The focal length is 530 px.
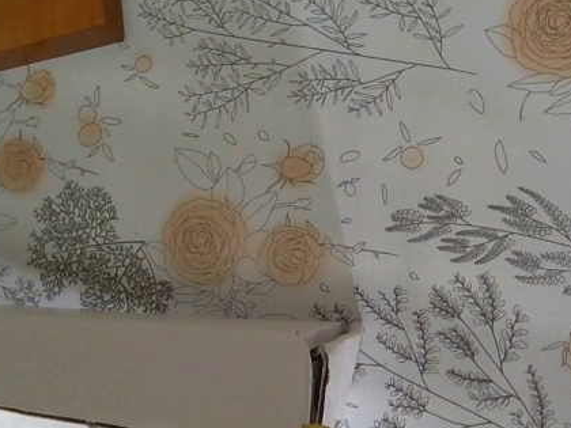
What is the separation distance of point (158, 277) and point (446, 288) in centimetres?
12.8

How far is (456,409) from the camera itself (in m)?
0.208

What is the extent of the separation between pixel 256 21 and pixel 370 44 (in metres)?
0.053

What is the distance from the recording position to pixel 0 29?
255 mm

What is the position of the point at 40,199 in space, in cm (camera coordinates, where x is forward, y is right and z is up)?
(26.3, -12.1, 0.7)

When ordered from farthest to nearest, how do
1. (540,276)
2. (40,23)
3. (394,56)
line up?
(40,23) → (394,56) → (540,276)

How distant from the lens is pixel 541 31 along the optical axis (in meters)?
0.214

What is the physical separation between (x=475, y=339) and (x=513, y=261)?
34 millimetres

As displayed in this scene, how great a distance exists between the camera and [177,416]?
0.279 ft

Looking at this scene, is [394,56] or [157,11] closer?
[394,56]

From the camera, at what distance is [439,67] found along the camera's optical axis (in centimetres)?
22.2

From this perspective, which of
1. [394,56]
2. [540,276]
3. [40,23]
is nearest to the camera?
[540,276]

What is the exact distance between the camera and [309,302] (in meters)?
0.227

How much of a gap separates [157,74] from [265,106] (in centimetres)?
5.6

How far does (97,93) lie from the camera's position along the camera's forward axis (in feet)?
0.853

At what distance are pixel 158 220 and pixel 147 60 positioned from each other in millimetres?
76

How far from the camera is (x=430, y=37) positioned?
0.224m

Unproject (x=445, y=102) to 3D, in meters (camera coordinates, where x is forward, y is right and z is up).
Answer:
(0.220, 0.066, 0.045)

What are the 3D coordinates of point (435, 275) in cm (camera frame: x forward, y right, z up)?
(21.5, 6.1, -2.5)

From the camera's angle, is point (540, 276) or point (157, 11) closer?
point (540, 276)

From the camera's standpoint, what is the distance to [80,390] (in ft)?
0.295

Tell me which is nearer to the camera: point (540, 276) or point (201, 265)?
point (540, 276)

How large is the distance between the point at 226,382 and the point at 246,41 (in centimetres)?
18.9
